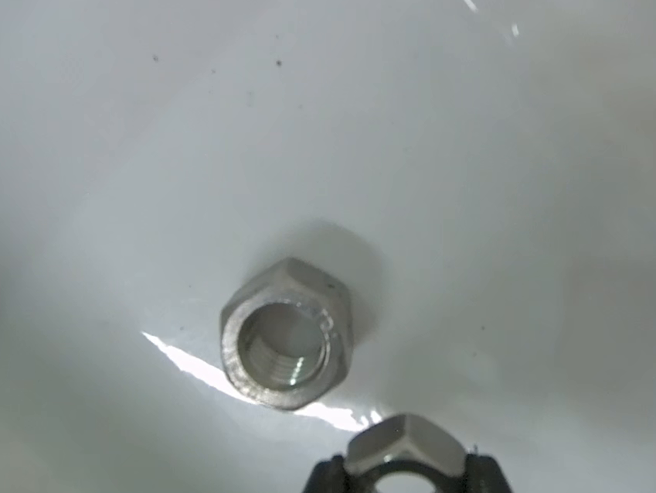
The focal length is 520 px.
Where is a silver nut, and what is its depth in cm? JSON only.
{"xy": [284, 321], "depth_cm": 11.0}
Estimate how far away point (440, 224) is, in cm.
10.5
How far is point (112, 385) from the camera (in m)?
0.114
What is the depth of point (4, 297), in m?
0.109
